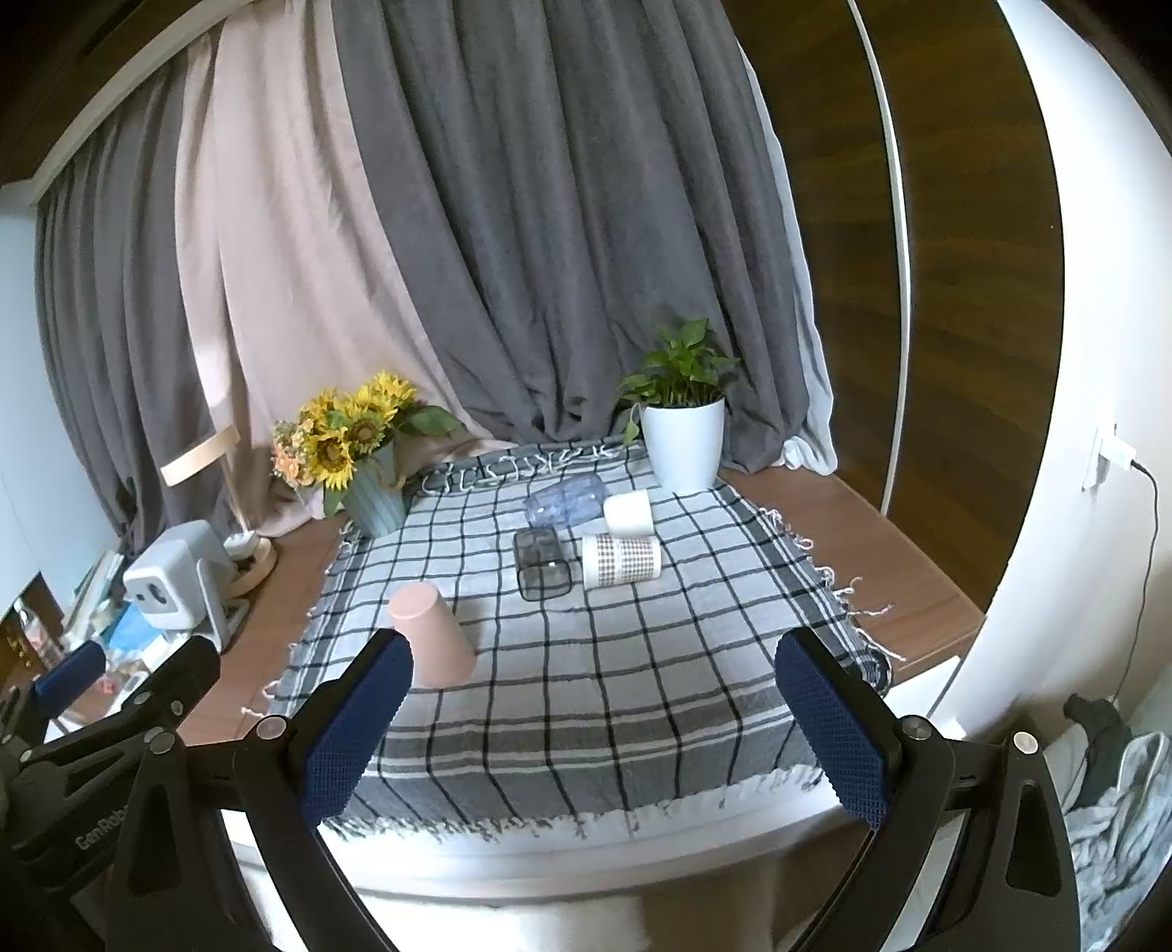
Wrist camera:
### Someone meant to say 'the right one' of the sunflower vase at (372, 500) and the white cup at (628, 510), as the camera sees them, but said 'the left one' by mistake. Which did they intend, the white cup at (628, 510) or the sunflower vase?
the white cup

### If you stuck a marker halfway between the white cup at (628, 510) and the pink cup at (421, 616), which side of the marker would the white cup at (628, 510) be on, right or left?
right

### Which of the pink cup at (421, 616) or the sunflower vase could the wrist camera touch with a longer straight move?
the sunflower vase

